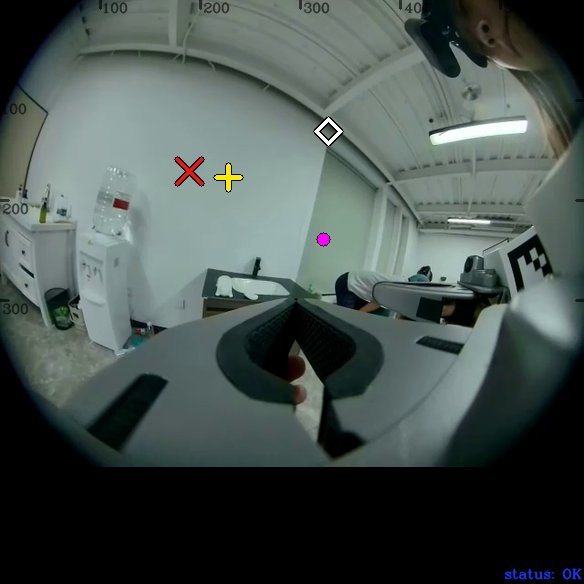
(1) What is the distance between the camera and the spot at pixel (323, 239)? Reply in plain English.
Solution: The camera sees the spot at pixel (323, 239) at a depth of 1.81 m.
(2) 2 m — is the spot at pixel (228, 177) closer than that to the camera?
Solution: Yes
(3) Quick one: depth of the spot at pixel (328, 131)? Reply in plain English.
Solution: Measured from the camera, the spot at pixel (328, 131) is 1.57 m away.
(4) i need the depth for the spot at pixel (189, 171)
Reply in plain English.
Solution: Measured from the camera, the spot at pixel (189, 171) is 0.86 m away.
